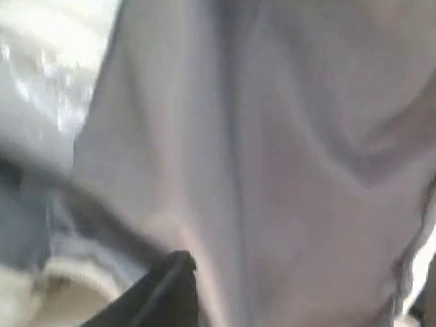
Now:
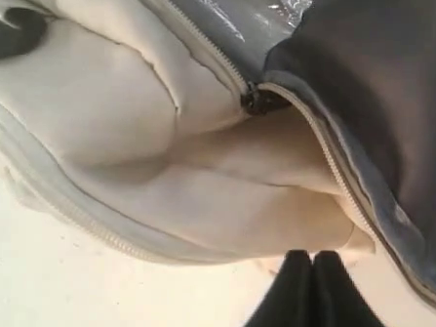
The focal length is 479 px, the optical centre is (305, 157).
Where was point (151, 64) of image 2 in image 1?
out of view
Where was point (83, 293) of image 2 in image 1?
out of view
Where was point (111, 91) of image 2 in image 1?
out of view
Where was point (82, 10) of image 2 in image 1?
out of view
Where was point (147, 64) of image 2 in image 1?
out of view
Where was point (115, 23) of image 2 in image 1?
out of view
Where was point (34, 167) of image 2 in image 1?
out of view
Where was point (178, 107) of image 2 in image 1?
out of view
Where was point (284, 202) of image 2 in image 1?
out of view
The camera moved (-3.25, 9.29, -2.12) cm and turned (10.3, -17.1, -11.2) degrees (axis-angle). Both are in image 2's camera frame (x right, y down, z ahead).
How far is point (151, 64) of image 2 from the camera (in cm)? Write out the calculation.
Same point in image 1: out of view, so can't triangulate
Depth by eye ≈ 17.8 cm
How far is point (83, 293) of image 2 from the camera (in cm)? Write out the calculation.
Same point in image 1: out of view, so can't triangulate
Depth by eye ≈ 33.1 cm
